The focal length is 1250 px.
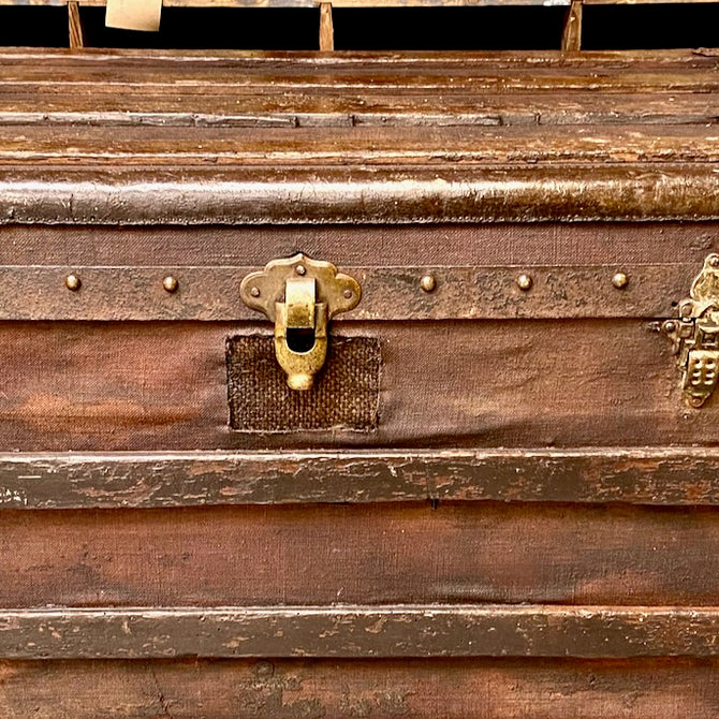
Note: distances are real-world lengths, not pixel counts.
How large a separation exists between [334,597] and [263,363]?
0.34 m

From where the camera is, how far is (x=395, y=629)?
1641mm

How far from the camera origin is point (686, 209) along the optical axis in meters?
1.48

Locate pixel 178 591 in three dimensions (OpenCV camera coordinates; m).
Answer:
(-0.24, 0.31, 1.64)

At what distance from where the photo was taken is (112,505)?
1.57 metres

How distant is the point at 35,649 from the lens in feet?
5.36

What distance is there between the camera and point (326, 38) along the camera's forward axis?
2.41 metres

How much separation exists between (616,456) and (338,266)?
0.42 meters

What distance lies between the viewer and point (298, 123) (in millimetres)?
1712

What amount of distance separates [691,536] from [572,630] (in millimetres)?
198

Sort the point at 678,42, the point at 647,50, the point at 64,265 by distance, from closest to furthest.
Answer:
the point at 64,265 → the point at 647,50 → the point at 678,42

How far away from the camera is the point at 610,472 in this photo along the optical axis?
1575 mm

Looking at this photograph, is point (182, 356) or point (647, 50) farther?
point (647, 50)

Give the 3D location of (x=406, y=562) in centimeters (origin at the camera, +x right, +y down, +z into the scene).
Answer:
(6, 27, 163)

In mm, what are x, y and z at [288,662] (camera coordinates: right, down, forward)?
(-96, 410, 1679)

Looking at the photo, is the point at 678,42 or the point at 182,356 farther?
the point at 678,42

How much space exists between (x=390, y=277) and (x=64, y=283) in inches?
15.2

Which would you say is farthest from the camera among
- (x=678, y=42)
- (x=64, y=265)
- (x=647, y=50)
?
(x=678, y=42)

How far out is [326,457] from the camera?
1.56 metres

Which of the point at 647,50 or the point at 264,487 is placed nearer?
the point at 264,487

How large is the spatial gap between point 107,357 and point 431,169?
0.45 metres

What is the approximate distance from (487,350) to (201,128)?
0.50 metres

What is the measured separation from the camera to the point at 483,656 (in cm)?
167
